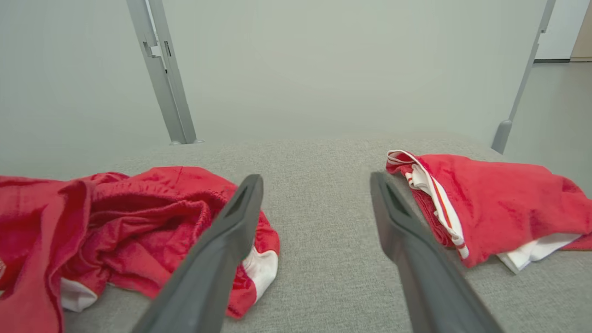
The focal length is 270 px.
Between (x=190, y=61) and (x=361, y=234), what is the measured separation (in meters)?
0.623

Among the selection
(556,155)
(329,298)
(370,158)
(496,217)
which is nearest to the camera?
(329,298)

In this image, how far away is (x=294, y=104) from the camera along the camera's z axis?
75.2 centimetres

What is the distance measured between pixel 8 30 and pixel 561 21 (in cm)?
410.4

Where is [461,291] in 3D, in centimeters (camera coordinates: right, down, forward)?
(3.8, 2.9, 6.0)

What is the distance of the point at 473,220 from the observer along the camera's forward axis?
0.753 ft

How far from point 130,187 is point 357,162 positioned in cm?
27.0

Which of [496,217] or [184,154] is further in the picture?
[184,154]

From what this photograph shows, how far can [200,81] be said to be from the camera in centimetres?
70.2

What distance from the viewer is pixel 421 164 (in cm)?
30.2

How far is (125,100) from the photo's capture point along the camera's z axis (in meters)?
0.716

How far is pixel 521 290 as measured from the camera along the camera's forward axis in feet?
0.670

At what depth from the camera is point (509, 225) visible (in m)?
0.227

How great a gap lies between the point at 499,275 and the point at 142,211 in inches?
12.03

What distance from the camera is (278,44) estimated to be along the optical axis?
0.667 m

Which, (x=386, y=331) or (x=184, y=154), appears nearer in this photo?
(x=386, y=331)

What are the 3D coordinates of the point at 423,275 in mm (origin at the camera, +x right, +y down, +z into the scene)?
(32, 27, 66)

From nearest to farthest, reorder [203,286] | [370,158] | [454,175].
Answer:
[203,286], [454,175], [370,158]

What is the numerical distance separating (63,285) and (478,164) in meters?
0.409

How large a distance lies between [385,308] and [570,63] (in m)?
4.567

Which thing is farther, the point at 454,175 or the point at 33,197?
the point at 454,175

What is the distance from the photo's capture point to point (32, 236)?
0.680 ft

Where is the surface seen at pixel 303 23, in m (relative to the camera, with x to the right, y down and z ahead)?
(0.017, -0.348, 0.645)
